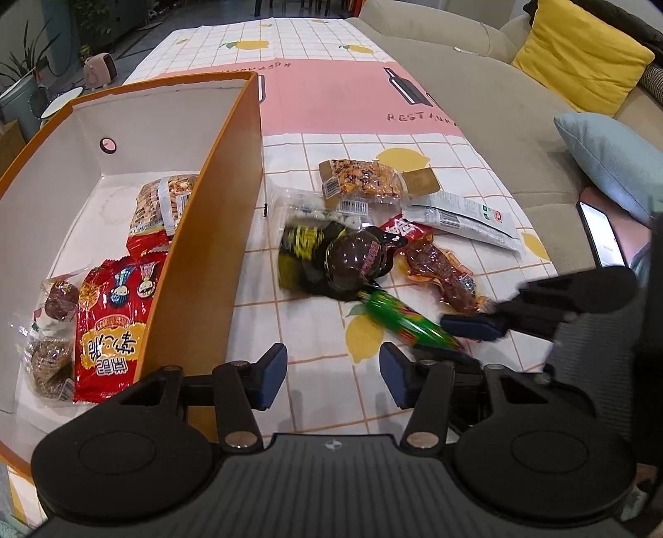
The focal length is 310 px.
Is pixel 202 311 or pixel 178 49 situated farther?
pixel 178 49

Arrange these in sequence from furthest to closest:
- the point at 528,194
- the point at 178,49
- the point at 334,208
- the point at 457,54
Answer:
the point at 457,54 > the point at 178,49 > the point at 528,194 > the point at 334,208

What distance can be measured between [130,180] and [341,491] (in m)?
0.360

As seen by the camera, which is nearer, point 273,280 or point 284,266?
point 284,266

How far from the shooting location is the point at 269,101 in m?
0.388

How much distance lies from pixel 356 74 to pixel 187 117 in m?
0.360

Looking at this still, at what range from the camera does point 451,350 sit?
0.643ft

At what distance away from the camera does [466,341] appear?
0.744ft

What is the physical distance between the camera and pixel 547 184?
15.07 inches

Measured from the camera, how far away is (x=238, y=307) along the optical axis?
22.7 cm

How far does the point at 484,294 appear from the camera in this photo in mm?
255

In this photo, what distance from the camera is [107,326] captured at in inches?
6.92

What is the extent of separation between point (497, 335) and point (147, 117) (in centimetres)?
34.3

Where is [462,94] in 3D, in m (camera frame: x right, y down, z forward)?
(0.253, -0.354, 0.492)

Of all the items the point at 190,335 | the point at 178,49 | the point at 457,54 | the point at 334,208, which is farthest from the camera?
the point at 457,54

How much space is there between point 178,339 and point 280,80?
470mm

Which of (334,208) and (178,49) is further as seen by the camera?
(178,49)

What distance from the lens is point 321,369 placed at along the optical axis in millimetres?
209

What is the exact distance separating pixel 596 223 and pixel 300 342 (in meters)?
0.457

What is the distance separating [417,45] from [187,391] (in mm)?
925

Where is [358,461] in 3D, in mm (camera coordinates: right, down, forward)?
(5, 37, 53)

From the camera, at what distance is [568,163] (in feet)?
1.381

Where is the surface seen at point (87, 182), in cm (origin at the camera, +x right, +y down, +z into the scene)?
(-28.0, -10.7, 25.7)
